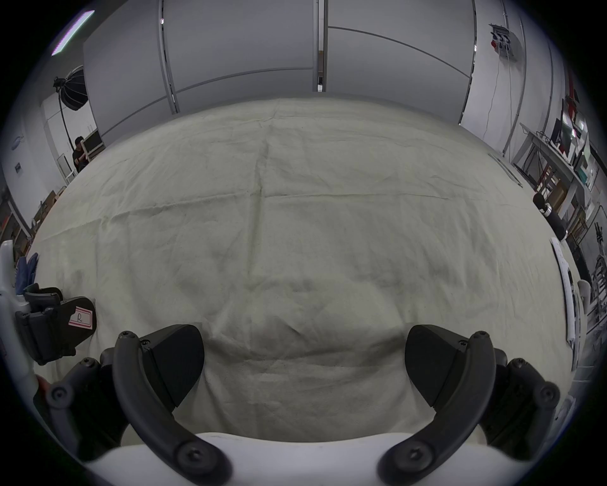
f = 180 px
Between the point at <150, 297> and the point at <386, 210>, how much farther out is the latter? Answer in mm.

40 mm

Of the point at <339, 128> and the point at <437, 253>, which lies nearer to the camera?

the point at <437, 253>

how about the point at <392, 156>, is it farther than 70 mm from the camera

yes

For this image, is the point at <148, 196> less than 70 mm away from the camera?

no

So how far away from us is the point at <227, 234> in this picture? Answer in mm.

112 mm

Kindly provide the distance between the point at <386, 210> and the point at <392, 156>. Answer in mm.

104 mm

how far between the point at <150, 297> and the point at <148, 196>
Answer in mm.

121 mm

